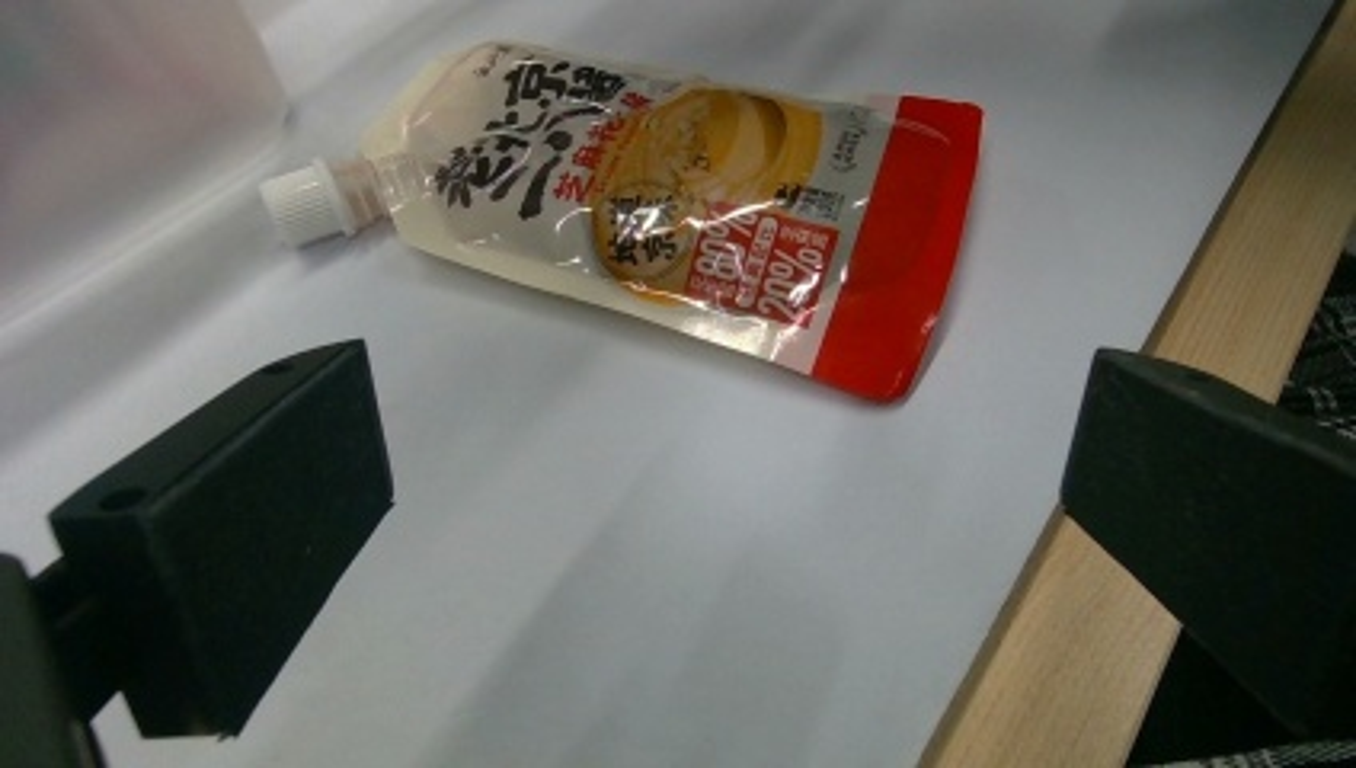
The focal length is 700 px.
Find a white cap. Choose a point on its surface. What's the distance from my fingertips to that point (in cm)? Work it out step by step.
Where the fingertips would meet: pixel (740, 396), depth ≈ 11.2 cm
White cap: pixel (308, 206), depth ≈ 17.2 cm
Ahead = object depth - fingertip depth = 17.2 - 11.2 = 6.0 cm
Right of the fingertips ≈ -10.2 cm
Down from the fingertips ≈ -4.6 cm
Total distance = √(ahead² + right² + down²) = √(6.0² + (-10.2)² + (-4.6)²) = 12.7 cm
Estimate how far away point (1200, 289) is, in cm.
17.3
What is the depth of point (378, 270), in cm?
18.0
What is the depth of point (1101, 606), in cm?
12.9
